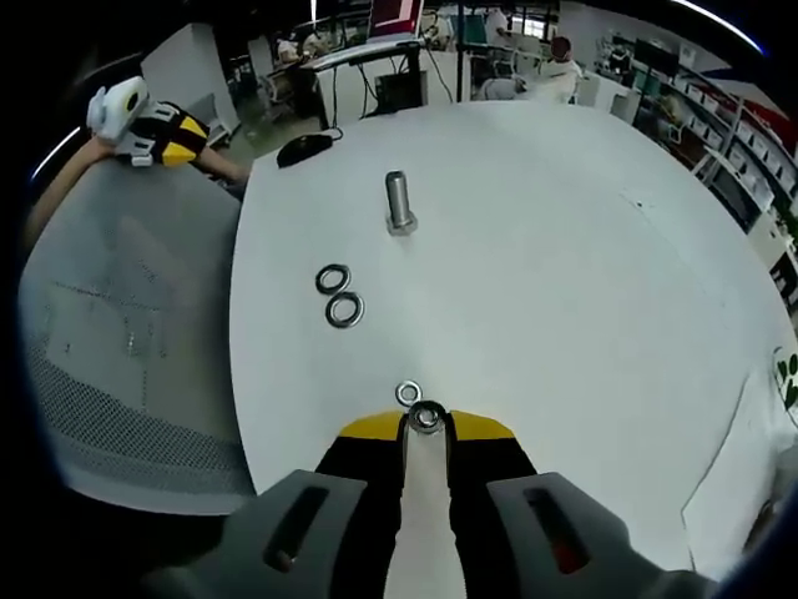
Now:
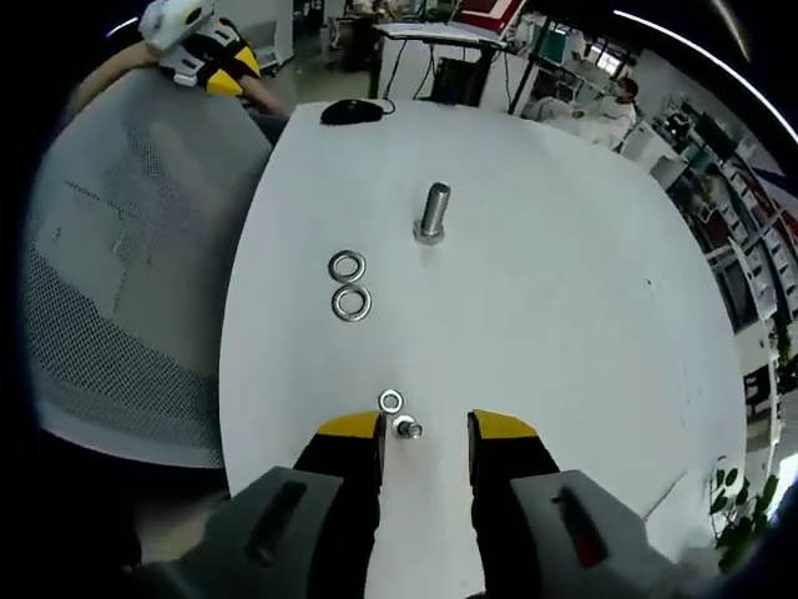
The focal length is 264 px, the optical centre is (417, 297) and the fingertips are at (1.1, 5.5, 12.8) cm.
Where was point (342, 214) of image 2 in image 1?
[317, 235]
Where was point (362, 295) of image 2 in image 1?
[353, 299]
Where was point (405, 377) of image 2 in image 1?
[416, 366]
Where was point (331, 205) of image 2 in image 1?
[305, 232]
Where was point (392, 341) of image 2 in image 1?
[393, 333]
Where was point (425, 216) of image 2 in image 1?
[392, 209]
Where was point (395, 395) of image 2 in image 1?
[413, 386]
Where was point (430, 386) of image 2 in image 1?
[444, 367]
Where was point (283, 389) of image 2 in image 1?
[299, 409]
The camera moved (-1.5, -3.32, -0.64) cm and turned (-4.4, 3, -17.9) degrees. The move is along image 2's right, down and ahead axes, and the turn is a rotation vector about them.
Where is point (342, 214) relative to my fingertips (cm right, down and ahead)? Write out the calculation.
Match in image 1: (317, 235)
Lens distortion: small
Without the rotation = (317, 235) rotated by (4.4, -3, 17.9) degrees = (327, 180)
Disparity in y = 180 - 214 = -34 px
Pixels from centre = 180 - 297 = -117 px
Depth = (focal length · move down - pixels from centre · move ahead) / disparity = (264 · (-3.32) - (-117) · (-0.64)) / (-34) = (-876.48 - 74.88) / (-34) = -951.36 / (-34) = 28.0 cm
Right of the camera ≈ -8.6 cm
Down from the camera ≈ -9.4 cm
From the fingertips = (right, down, depth) - fingertips = (-8.6, -9.4, 28.0) - (1.1, 5.5, 12.8) = (-9.7, -14.9, 15.2) cm
Is that point where the fingertips would close? no
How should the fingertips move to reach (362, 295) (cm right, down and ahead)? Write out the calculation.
Match in image 1: (353, 299)
Lens distortion: small
Without the rotation = (353, 299) rotated by (4.4, -3, 17.9) degrees = (344, 257)
Disparity in y = 257 - 295 = -38 px
Pixels from centre = 257 - 297 = -40 px
Depth = (focal length · move down - pixels from centre · move ahead) / disparity = (264 · (-3.32) - (-40) · (-0.64)) / (-38) = (-876.48 - 25.6) / (-38) = -902.08 / (-38) = 23.7 cm
Right of the camera ≈ -5.1 cm
Down from the camera ≈ -0.2 cm
From the fingertips = (right, down, depth) - fingertips = (-5.1, -0.2, 23.7) - (1.1, 5.5, 12.8) = (-6.2, -5.7, 10.9) cm
Is that point where the fingertips would close? no
